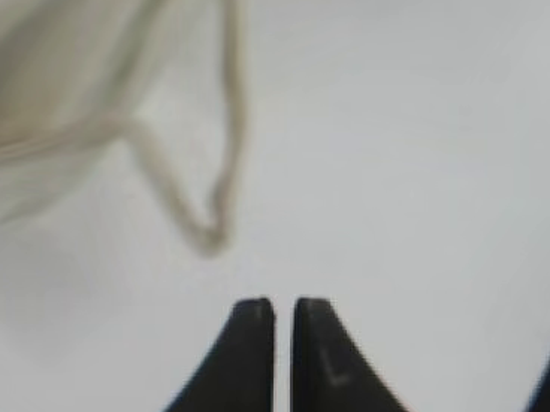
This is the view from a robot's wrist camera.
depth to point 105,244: 0.243 m
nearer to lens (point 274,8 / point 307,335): point 307,335
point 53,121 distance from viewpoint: 0.248 m
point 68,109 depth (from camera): 0.249 m
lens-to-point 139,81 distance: 0.252 m
